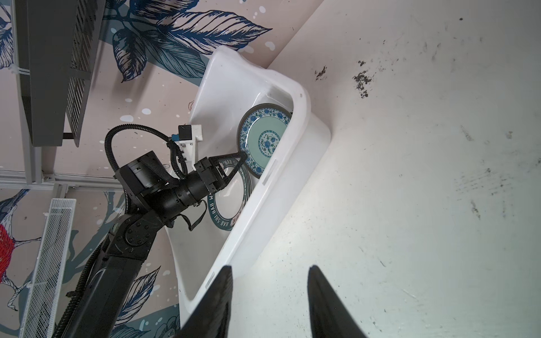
The surface at (468, 251) lies at a distance from the surface at (149, 231) of about 17.8 inches.
The depth of the surface at (460, 46) is 9.8 inches.
Looking through the camera, the surface at (226, 202) is about 20.5 inches away.
The surface at (174, 179) has a depth from the camera of 14.5 inches.
Between the surface at (242, 187) and the surface at (472, 309), the one more in the foreground is the surface at (472, 309).
The distance separating the surface at (460, 46) and the surface at (242, 187) is roughly 17.4 inches.
